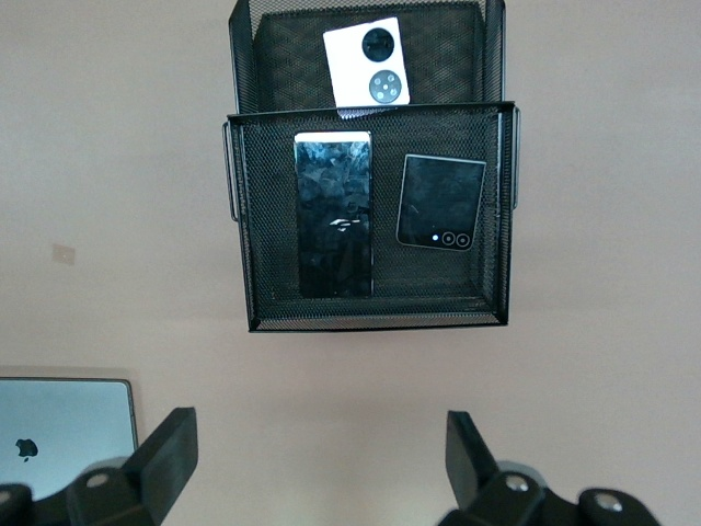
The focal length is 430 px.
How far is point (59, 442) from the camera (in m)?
0.609
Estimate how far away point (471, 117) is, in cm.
38.1
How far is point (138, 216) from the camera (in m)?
0.542
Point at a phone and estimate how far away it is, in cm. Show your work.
Pixel: (332, 159)
Edge pixels: (332, 131), (335, 297)
Size in the image = √((335 - 332)² + (297 - 131)²) = 166 px
Actual size ≈ 15.4 cm
Distance from the camera = focal length × actual size / size in the image = 430 × 15.4 / 166 = 39.9 cm
